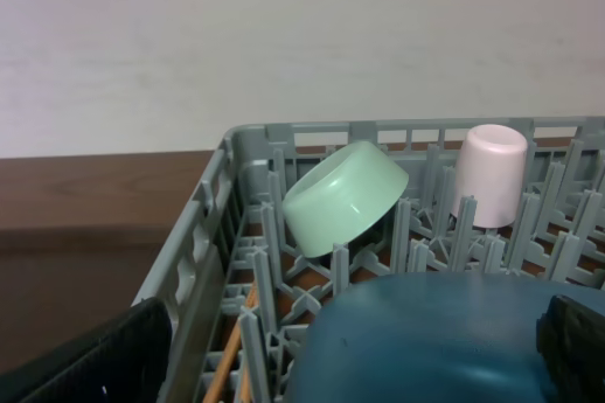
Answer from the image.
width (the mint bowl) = 0.10 m
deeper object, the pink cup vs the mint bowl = the pink cup
